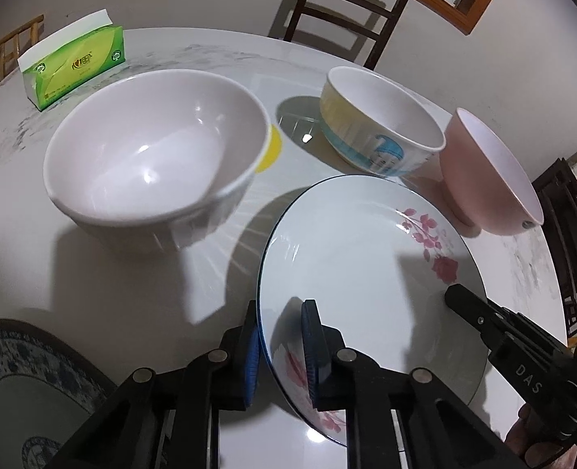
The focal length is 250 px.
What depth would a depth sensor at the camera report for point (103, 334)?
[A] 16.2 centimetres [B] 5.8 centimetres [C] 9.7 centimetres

C

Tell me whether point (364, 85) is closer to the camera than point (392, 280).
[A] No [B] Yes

A

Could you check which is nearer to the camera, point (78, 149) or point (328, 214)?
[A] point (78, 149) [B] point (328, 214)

A

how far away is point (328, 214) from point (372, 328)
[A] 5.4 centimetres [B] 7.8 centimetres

B

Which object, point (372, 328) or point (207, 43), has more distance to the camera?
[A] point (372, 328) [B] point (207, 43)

B

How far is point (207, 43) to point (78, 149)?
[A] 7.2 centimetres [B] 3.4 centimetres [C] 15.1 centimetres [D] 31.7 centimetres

D

